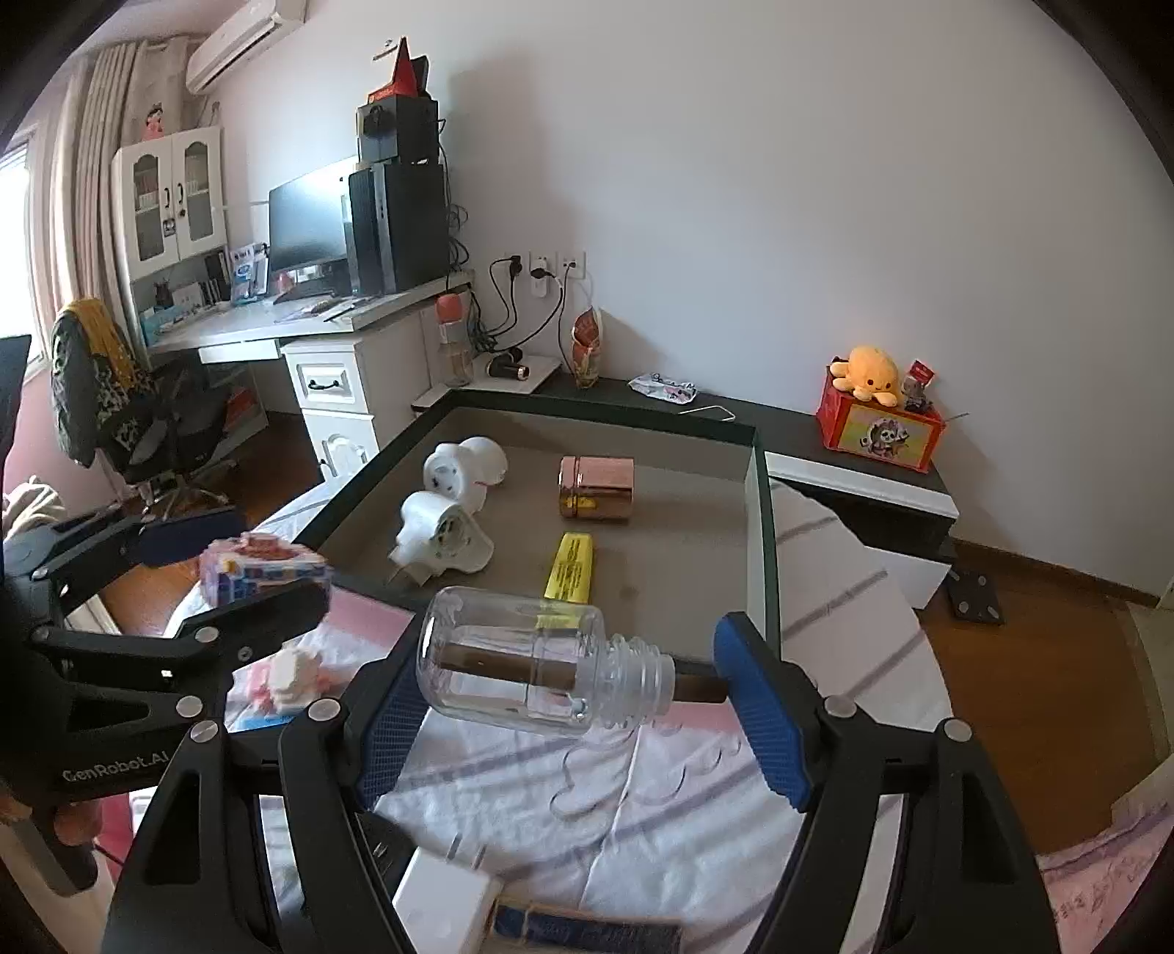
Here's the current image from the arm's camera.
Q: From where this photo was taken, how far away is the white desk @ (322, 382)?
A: 39 in.
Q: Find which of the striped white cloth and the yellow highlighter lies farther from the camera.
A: The yellow highlighter.
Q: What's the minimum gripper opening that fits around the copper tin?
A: 2 in.
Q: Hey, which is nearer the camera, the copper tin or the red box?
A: The copper tin.
